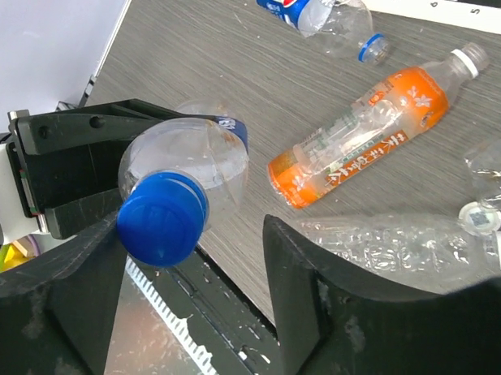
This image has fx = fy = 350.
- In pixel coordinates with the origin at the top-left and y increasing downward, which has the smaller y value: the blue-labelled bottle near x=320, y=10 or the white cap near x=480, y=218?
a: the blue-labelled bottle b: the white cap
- a
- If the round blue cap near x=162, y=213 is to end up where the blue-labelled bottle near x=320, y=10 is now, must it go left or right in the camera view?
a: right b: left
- a
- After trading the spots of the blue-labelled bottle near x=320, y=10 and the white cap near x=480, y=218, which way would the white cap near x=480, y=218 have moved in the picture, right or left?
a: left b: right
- a
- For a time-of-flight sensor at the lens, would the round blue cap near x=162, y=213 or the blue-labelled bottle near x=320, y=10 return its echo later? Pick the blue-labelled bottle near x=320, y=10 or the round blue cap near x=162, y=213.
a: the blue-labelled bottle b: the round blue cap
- a
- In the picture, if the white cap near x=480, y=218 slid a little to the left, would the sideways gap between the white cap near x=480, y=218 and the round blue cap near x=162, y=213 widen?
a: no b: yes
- a
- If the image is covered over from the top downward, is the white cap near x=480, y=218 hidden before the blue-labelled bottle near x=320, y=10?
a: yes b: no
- b
